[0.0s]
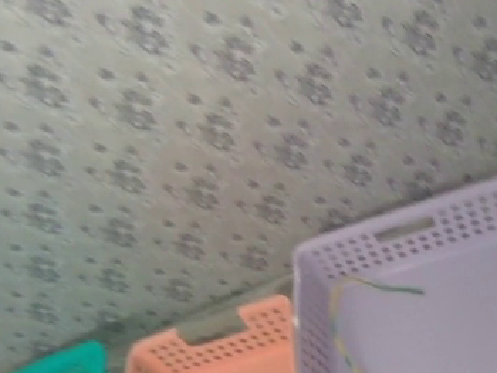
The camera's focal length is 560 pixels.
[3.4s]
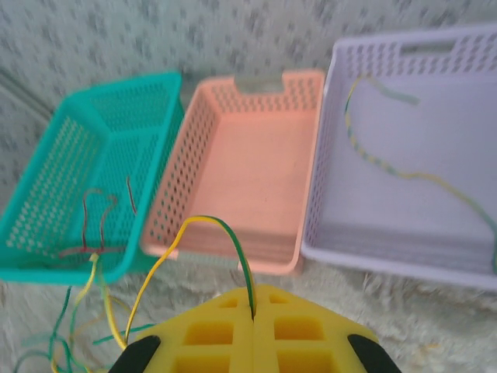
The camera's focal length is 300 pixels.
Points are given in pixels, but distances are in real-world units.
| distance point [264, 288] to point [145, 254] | 0.36 metres |
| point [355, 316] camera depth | 0.35 metres |
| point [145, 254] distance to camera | 0.41 metres |
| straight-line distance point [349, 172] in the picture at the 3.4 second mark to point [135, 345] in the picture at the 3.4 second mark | 0.41 metres |
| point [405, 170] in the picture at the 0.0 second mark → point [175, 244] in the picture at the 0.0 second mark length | 0.30 metres |
